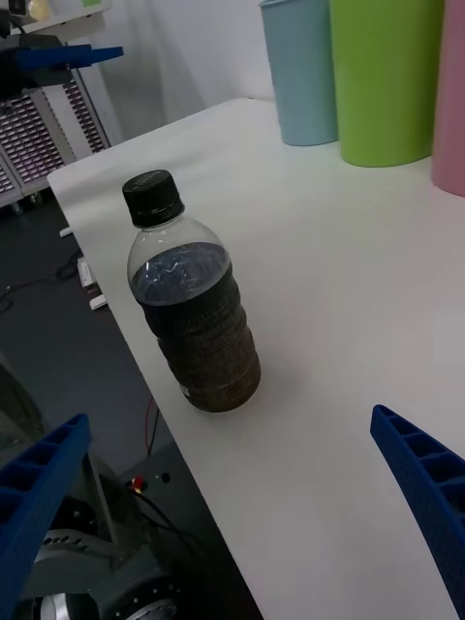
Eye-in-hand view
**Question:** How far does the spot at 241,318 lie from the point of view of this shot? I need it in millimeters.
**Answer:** 271 mm

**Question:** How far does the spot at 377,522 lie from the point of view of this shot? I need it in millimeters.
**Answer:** 221 mm

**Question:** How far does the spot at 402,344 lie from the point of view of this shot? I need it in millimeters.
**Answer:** 314 mm

